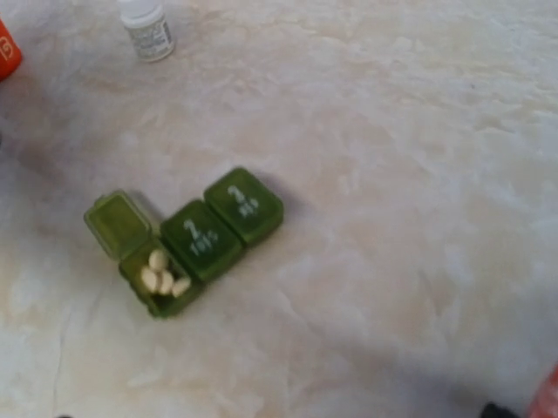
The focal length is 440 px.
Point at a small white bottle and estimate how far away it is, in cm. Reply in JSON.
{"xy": [149, 30], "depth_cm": 32.1}
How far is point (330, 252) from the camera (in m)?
0.240
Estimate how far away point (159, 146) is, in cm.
29.6
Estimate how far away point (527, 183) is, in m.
0.249
